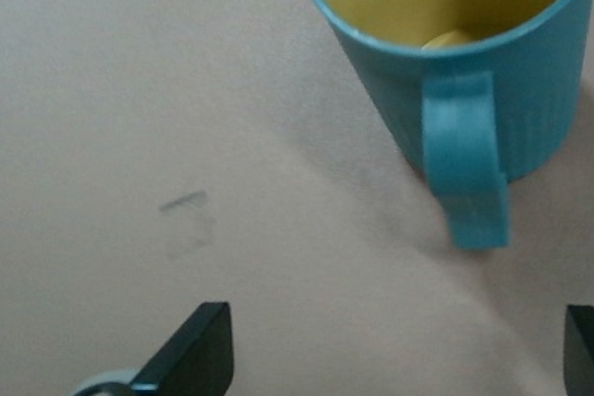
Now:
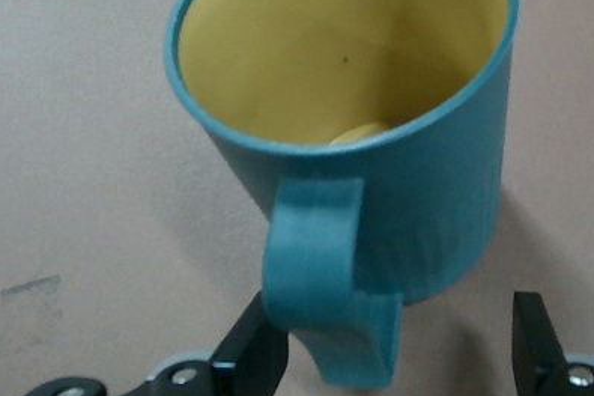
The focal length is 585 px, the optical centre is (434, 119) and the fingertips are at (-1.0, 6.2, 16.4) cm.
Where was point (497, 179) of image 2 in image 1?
[580, 69]
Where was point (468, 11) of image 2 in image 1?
out of view
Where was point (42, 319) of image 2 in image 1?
[200, 226]
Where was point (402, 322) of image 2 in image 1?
[508, 197]
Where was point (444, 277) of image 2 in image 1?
[539, 157]
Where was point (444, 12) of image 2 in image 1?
out of view
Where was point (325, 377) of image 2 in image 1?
[456, 241]
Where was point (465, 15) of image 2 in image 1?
out of view
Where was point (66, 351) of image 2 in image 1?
[227, 249]
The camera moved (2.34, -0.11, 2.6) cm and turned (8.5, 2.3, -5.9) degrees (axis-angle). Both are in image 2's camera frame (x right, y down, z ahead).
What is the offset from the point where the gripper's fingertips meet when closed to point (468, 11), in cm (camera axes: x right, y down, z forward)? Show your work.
In image 1: out of view, so can't triangulate
Depth by eye ≈ 16.2 cm
Right of the camera = (x − centre x) × depth / focal length = (468 − 434) × 16.2 / 585 = 0.9 cm
Down from the camera = (y − centre y) × depth / focal length = (11 − 119) × 16.2 / 585 = -3.0 cm
From the fingertips = (right, down, depth) − fingertips = (0.9, -3.0, 16.2) − (-1.0, 6.2, 16.4) = (1.9, -9.2, -0.2) cm
Is that point where the fingertips would close? no
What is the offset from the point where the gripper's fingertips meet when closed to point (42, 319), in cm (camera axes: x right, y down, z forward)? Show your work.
In image 1: (200, 226)
Lens distortion: small
Corrected for the turn = (200, 226) rotated by (-8.5, -2.3, 5.9) degrees = (148, 294)
Shift in x = 148 − 42 = 106 px
Pixels from centre = 148 − 434 = -286 px
Depth = (focal length × move right − pixels from centre × move ahead) / shift = (585 × 2.34 − (-286) × 2.6) / 106 = (1368.9 − (-743.6)) / 106 = 2112.5 / 106 = 19.9 cm
Right of the camera ≈ -13.5 cm
Down from the camera ≈ 6.9 cm
From the fingertips = (right, down, depth) − fingertips = (-13.5, 6.9, 19.9) − (-1.0, 6.2, 16.4) = (-12.5, 0.7, 3.5) cm
Is that point where the fingertips would close? no
